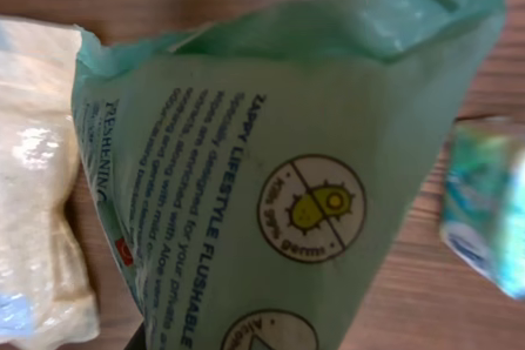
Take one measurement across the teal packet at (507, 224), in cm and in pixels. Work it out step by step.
Physical span: about 7.4 cm
Edge pixels: (497, 284), (524, 129)
Span in pixels = sqrt((524 - 497)^2 + (284 - 129)^2) = 157 px
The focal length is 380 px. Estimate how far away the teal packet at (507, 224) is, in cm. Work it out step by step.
Distance from the camera = focal length * physical span / span in pixels = 380 * 7.4 / 157 = 17.9 cm
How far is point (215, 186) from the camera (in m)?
0.064
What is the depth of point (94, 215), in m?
0.244
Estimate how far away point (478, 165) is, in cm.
18.5
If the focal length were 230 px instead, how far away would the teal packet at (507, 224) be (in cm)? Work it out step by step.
Distance from the camera = focal length * physical span / span in pixels = 230 * 7.4 / 157 = 10.8 cm
